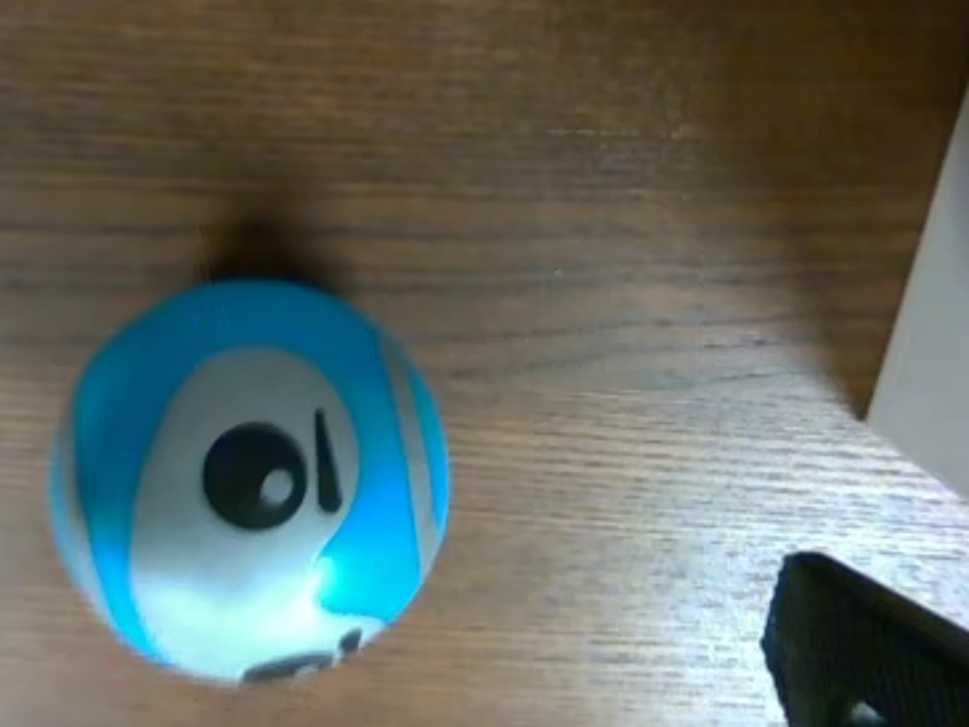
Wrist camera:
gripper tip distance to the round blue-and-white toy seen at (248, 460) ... 2 cm
